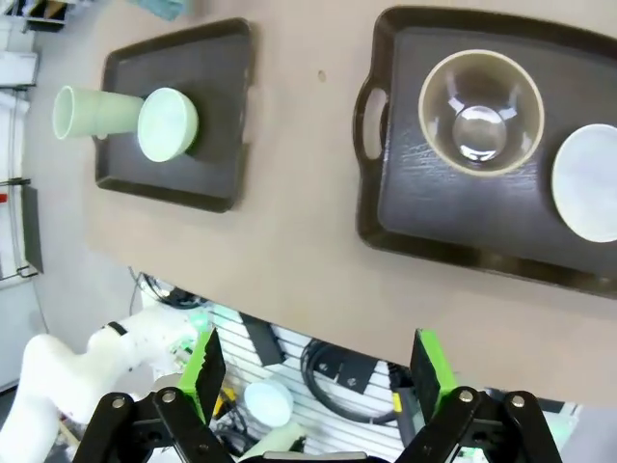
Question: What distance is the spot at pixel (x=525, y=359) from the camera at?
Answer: 36.5 centimeters

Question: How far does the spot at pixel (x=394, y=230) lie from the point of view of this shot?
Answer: 41.1 centimeters

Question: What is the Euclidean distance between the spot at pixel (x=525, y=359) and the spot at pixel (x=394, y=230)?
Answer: 24.1 centimeters

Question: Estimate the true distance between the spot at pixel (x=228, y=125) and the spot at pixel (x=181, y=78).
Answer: 13.8 centimeters

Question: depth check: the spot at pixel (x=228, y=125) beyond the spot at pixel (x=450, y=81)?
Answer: Yes

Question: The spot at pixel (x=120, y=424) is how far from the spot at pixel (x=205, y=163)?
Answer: 48.4 centimeters

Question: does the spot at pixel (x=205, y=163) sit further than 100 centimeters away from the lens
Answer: No

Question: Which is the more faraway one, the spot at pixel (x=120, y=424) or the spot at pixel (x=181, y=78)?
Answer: The spot at pixel (x=181, y=78)

